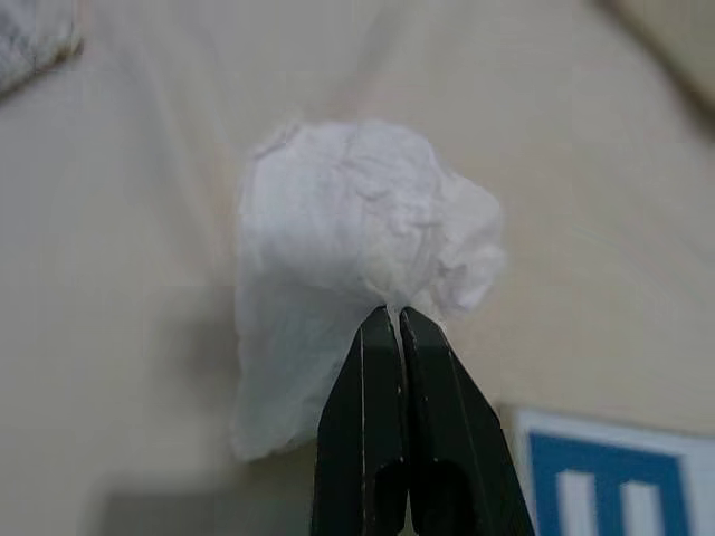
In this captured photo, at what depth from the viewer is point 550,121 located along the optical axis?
17.3 cm

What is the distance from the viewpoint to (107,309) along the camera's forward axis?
123 millimetres

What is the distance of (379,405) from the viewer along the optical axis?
0.238ft

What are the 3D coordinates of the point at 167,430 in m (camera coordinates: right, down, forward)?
(-0.048, 0.041, 0.112)

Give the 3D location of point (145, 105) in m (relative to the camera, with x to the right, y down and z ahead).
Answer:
(-0.073, -0.055, 0.152)

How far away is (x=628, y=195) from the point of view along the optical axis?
0.163 metres

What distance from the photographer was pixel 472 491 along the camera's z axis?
61mm

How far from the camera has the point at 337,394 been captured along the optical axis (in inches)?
2.98

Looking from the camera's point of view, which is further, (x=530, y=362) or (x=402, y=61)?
(x=402, y=61)

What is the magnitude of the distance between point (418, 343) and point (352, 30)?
14.4 centimetres

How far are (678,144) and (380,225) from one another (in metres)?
0.142

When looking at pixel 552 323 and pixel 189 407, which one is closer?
pixel 189 407

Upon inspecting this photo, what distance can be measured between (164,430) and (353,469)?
0.069 metres

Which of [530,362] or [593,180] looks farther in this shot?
[593,180]

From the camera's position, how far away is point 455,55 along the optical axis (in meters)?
0.181

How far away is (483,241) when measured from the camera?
0.119 metres

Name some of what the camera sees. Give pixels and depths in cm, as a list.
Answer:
- crumpled white tissue (358, 223): 11.1 cm

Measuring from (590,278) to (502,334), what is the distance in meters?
0.040
